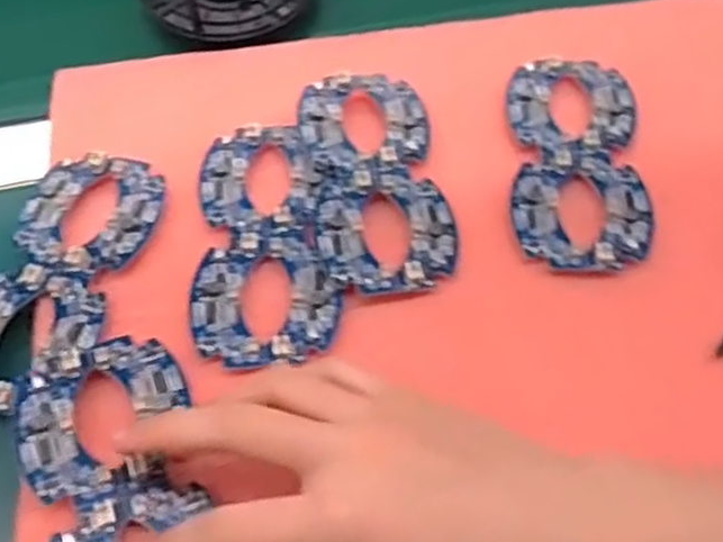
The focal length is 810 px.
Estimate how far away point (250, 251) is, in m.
0.370
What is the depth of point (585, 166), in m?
0.401
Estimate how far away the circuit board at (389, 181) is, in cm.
39.3
